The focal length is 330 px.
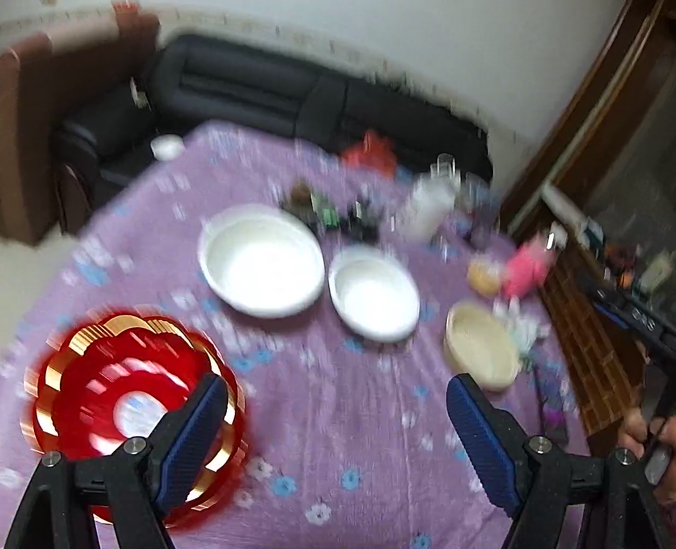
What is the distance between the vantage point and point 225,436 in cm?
21.0

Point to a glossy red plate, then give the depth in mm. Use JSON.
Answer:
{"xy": [90, 393], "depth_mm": 200}

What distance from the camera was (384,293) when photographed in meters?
0.470

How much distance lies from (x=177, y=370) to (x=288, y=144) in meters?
0.629

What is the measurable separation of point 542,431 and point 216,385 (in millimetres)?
543

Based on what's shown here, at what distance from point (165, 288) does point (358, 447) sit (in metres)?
0.289

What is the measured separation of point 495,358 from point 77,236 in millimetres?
1654

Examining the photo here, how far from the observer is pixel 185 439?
0.245 feet

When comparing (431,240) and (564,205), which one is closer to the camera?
(431,240)

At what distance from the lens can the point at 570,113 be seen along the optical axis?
125.6cm

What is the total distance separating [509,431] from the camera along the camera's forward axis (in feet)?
0.251

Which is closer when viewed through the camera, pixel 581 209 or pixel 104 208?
pixel 104 208

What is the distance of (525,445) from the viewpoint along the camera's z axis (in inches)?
2.74

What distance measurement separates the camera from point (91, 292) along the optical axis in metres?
0.299

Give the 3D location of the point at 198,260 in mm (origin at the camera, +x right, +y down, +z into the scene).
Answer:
(-185, -19, 404)

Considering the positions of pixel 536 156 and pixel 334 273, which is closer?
pixel 334 273

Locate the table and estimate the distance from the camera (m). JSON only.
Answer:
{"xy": [340, 462], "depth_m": 0.296}

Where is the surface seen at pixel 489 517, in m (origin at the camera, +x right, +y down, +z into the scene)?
(0.190, 0.301, 0.289)

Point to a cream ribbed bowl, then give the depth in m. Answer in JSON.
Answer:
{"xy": [483, 351], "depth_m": 0.497}

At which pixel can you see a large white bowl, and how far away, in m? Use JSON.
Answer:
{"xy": [260, 260], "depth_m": 0.427}

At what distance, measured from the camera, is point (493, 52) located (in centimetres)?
132.7

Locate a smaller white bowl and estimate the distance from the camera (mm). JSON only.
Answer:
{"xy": [374, 292], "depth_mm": 471}
